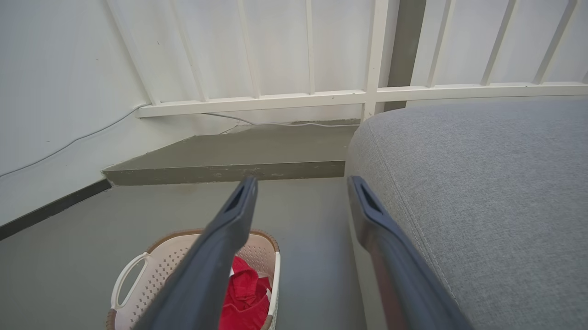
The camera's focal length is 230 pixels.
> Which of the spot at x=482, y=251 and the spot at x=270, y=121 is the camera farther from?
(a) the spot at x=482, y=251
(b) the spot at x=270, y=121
(b) the spot at x=270, y=121
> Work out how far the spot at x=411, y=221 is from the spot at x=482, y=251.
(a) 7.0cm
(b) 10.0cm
(a) 7.0cm
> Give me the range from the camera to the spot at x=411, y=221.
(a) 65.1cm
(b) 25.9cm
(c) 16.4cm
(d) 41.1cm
(b) 25.9cm
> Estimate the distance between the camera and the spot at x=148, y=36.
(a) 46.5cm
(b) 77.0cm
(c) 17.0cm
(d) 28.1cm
(b) 77.0cm
